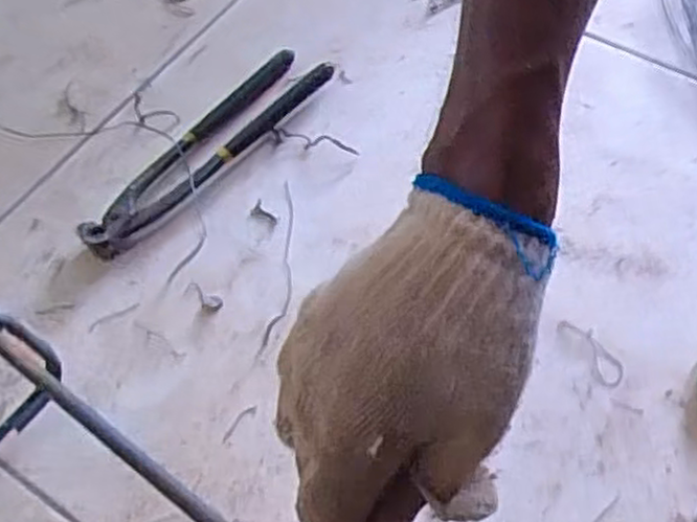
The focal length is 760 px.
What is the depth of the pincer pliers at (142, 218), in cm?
56.4
